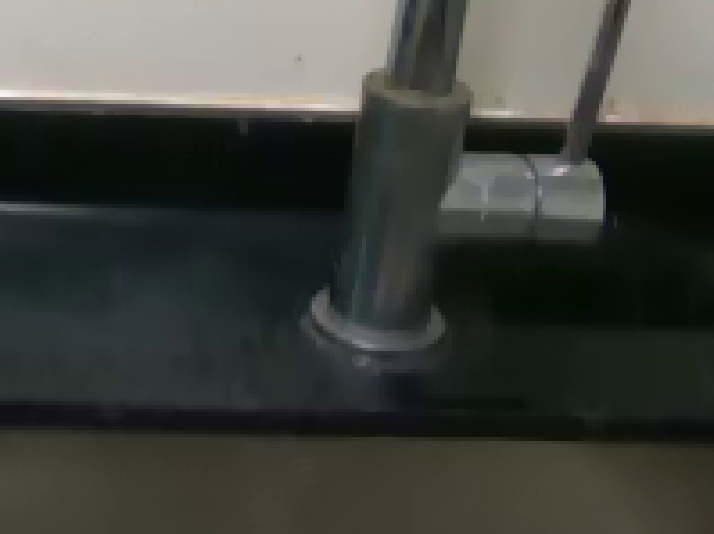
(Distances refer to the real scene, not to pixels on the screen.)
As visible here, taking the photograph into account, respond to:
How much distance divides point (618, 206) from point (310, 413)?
0.558 feet

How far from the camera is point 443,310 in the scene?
0.390 m

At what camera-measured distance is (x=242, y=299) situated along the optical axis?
1.251 ft

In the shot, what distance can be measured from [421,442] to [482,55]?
155 mm

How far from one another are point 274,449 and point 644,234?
179mm

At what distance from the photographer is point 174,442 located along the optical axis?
0.329 meters

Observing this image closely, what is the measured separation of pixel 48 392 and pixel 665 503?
171mm

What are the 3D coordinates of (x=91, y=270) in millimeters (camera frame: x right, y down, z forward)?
(-90, 1, 388)

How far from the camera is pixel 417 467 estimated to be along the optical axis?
33.7cm

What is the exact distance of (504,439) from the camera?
34.7 centimetres

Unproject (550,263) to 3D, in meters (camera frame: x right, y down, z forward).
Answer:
(0.063, -0.002, 0.422)

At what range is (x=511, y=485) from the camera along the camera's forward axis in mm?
338

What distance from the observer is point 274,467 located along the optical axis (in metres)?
0.328

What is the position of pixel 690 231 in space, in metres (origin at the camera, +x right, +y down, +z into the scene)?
(0.117, -0.014, 0.453)

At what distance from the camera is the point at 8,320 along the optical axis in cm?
35.7

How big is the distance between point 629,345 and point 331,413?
0.352 ft

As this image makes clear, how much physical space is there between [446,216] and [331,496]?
86 mm

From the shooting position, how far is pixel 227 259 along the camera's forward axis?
40.4 centimetres
